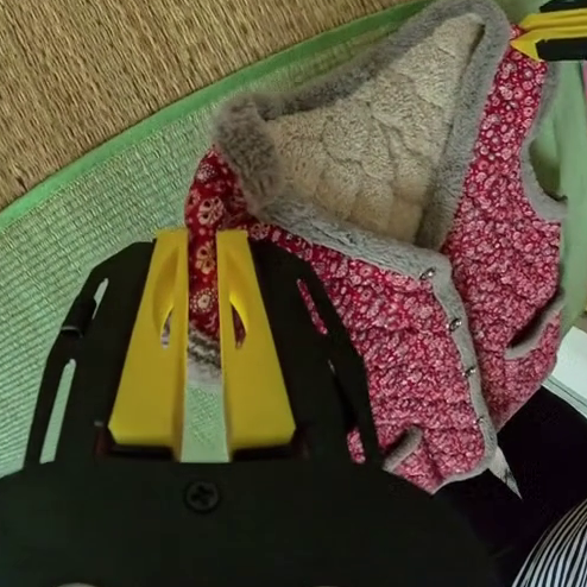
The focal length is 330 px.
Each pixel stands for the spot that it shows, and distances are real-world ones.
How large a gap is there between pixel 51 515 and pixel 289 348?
2.51 inches

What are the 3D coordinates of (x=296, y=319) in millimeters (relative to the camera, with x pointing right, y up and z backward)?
(1, -7, -92)

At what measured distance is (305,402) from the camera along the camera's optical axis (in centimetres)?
7.5

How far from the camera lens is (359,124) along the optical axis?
198 millimetres

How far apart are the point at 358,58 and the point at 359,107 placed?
0.115 feet

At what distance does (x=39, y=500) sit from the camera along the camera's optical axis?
41mm

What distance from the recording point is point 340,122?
0.193 meters

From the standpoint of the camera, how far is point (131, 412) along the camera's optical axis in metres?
0.064

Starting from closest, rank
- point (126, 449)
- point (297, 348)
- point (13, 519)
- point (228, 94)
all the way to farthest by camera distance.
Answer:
point (13, 519), point (126, 449), point (297, 348), point (228, 94)

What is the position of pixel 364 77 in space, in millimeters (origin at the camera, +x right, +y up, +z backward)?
(53, 135, -189)

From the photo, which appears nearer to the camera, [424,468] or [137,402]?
[137,402]

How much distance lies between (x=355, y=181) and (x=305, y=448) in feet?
0.583

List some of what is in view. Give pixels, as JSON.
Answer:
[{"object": "vest", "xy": [401, 283]}]

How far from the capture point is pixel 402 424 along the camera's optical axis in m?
0.313

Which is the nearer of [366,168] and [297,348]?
[297,348]

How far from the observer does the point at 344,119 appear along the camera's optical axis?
0.194 m

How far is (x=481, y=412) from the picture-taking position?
1.147ft

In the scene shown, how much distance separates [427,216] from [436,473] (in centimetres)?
31.5
